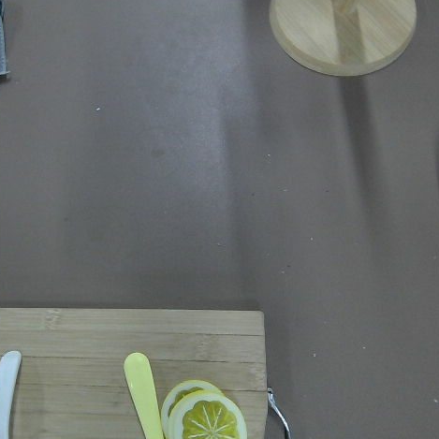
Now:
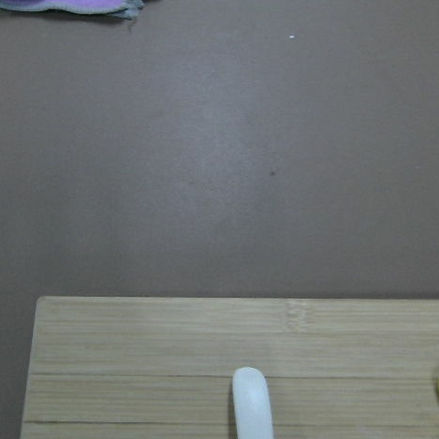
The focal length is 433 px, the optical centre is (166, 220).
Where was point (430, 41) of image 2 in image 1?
[200, 108]
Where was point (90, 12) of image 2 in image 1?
out of view
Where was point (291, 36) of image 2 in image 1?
[98, 108]
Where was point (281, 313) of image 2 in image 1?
[42, 317]
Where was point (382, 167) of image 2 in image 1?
[140, 212]
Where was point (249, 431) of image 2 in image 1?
[1, 387]
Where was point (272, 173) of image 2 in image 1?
[65, 219]
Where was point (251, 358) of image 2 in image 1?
[19, 344]
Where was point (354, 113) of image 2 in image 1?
[130, 171]
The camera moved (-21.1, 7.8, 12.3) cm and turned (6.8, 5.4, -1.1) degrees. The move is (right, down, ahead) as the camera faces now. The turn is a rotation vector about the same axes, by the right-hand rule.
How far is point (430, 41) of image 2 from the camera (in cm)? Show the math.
Same point in image 1: (200, 108)
Lens distortion: small
With the camera's turn undone = (200, 108) rotated by (-6.8, -5.4, 1.1) degrees = (160, 162)
Parallax in x = 160 − 430 = -270 px
Pixels from centre = 160 − 166 = -6 px
Depth = (focal length × move right − pixels from centre × move ahead) ÷ parallax = (433 × (-21.1) − (-6) × 12.3) ÷ (-270) = (-9136.3 − (-73.8)) ÷ (-270) = -9062.5 ÷ (-270) = 33.6 cm
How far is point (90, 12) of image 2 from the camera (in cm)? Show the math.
Same point in image 1: out of view, so can't triangulate
Depth by eye ≈ 33.3 cm
